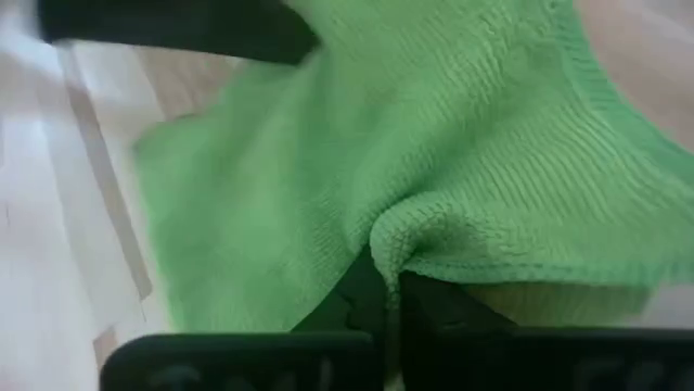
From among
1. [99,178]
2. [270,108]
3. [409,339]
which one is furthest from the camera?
[99,178]

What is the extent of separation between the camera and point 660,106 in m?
0.105

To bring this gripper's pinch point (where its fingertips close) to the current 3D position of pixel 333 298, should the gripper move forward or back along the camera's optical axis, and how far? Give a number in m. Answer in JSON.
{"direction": "back", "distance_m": 0.039}

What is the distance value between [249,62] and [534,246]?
0.146m

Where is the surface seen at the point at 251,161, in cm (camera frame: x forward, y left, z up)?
(15.3, 4.3, 1.5)

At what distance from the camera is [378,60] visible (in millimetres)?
124

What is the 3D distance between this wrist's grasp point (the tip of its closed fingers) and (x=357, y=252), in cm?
0.8

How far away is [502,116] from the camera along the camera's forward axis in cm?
10.8

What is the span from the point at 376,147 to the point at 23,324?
0.716 feet

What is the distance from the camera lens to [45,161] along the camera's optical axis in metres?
0.222

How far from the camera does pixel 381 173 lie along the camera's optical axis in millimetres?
109

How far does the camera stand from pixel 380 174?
0.358 ft

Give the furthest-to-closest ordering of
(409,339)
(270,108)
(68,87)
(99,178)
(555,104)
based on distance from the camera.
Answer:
(68,87)
(99,178)
(270,108)
(555,104)
(409,339)

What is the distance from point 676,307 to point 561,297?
0.087ft

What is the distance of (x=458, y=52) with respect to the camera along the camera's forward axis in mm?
111

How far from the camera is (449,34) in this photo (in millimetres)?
114

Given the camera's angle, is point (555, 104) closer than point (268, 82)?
Yes

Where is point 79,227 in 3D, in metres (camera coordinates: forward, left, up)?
(0.193, 0.149, -0.017)

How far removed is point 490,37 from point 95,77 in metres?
0.239

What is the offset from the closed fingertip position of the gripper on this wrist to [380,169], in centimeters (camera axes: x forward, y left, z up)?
(0.1, 0.1, 2.7)

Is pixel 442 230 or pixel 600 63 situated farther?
pixel 600 63

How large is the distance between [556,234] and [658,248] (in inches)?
1.01

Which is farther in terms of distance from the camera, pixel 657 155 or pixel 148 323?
pixel 148 323

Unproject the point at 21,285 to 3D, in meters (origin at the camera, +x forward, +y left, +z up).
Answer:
(0.199, 0.187, -0.050)

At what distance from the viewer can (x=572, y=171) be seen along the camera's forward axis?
0.099 meters

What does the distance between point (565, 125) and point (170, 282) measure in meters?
0.164

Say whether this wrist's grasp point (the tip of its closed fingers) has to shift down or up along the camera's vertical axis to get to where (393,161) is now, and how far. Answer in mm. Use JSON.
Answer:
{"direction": "up", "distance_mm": 29}
